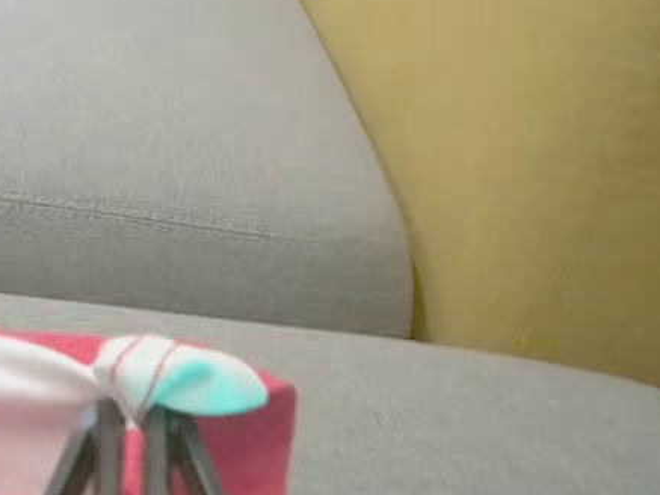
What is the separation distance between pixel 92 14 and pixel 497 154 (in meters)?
0.416

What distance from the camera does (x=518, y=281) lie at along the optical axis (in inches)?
19.23

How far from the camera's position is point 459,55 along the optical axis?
60.4cm

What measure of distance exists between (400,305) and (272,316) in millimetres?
93

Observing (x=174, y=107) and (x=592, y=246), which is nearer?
(x=592, y=246)

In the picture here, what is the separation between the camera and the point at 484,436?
0.290m

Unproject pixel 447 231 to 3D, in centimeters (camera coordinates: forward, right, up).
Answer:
(55.2, 7.6, 0.9)

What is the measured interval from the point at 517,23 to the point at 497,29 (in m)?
0.023

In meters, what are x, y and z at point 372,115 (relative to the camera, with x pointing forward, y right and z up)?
(0.771, 0.035, 0.123)

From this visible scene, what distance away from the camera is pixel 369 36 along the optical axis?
0.852 meters

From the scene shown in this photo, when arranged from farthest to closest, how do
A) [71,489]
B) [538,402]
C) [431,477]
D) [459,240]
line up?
[459,240] → [538,402] → [431,477] → [71,489]

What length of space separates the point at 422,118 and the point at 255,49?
0.669ft

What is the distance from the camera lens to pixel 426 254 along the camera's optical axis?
0.573 m

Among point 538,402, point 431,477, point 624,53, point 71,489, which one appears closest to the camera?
point 71,489

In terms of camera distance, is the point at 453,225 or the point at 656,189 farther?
the point at 453,225

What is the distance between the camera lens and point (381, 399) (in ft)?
0.961

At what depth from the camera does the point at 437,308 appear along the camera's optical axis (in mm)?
545

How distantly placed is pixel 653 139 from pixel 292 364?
23.3 centimetres

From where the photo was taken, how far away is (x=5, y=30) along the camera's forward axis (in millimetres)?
617

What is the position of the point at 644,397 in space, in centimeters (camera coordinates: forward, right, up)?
(37.6, 13.9, -7.0)

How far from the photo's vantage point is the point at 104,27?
68.9cm

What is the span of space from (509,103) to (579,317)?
139mm

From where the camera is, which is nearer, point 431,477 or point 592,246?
point 431,477
